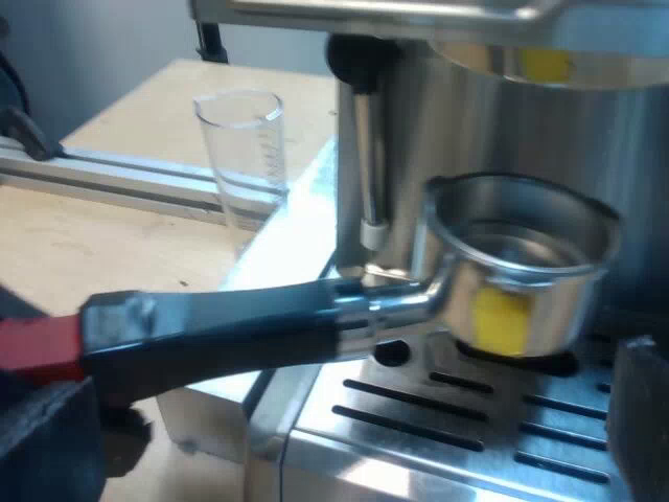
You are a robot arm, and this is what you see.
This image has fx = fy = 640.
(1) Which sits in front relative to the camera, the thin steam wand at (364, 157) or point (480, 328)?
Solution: point (480, 328)
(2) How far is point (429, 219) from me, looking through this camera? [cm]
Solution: 19.4 centimeters
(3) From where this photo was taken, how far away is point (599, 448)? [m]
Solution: 0.265 meters
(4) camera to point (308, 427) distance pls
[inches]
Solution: 10.8 inches
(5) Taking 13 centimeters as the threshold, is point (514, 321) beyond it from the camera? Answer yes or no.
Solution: yes
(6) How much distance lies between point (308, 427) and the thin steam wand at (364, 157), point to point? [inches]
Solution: 5.0 inches
